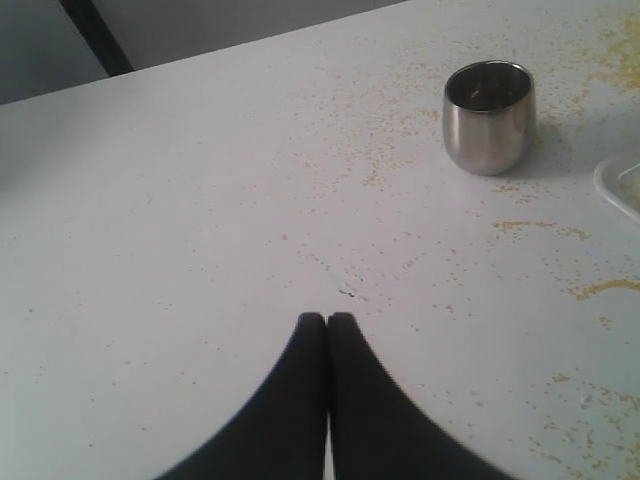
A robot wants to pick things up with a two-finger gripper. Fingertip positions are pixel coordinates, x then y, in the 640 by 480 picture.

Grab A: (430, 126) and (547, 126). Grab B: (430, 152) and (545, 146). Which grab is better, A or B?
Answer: A

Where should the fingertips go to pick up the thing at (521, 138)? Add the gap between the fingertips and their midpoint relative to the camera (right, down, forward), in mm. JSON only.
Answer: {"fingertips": [[430, 119], [546, 112]], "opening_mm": 90, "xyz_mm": [139, -85, 410]}

